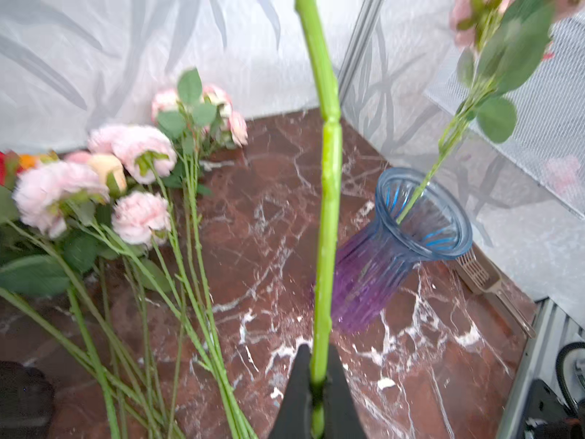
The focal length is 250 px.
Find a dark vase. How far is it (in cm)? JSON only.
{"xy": [378, 256], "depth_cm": 25.8}
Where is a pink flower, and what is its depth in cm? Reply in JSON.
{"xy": [142, 215], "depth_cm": 30.7}
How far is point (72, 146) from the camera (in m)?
0.418
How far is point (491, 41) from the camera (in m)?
0.205
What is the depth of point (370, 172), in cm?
61.8
